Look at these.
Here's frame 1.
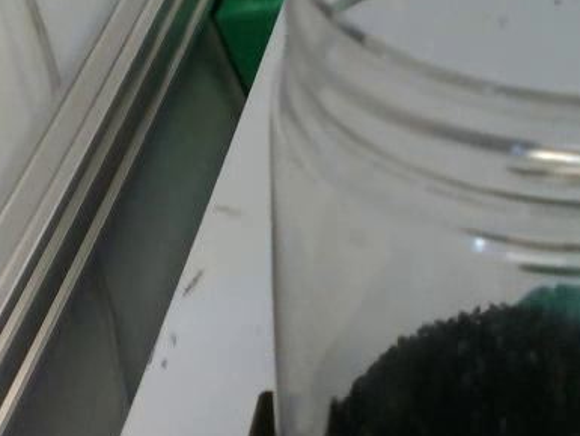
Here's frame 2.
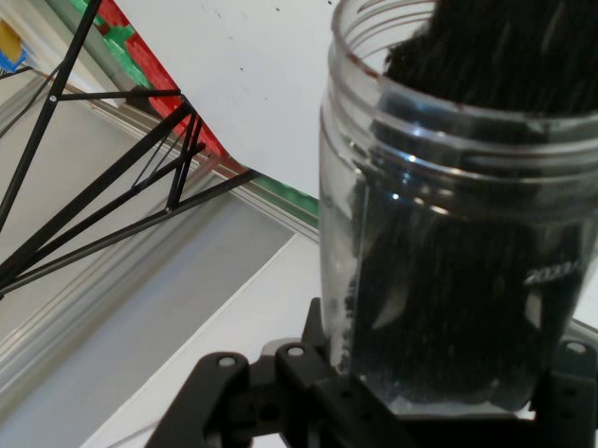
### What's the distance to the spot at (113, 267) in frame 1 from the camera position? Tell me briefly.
30.4 inches from the camera.

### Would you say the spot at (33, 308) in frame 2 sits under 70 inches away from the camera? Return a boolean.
True

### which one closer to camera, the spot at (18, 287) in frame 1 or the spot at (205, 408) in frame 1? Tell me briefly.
Looks like the spot at (205, 408) in frame 1.

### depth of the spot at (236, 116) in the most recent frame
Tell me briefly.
Estimated at 26.8 inches.

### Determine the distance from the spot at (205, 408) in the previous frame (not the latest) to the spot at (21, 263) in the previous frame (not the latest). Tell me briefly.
7.9 inches

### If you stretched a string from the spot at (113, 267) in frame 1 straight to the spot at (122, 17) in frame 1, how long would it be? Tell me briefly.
They're about 8.2 inches apart.

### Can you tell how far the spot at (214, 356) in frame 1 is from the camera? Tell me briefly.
The depth is 18.0 inches.

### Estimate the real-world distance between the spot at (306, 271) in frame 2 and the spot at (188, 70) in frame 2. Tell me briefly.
14.1 inches

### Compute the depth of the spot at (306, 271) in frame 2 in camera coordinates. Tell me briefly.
It's about 35.0 inches away.

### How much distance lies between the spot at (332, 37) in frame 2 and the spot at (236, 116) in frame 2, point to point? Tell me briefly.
Roughly 12.6 inches in a straight line.

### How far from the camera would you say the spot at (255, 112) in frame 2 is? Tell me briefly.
Maybe 24.2 inches.

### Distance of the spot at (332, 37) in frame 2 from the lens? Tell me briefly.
Maybe 14.8 inches.

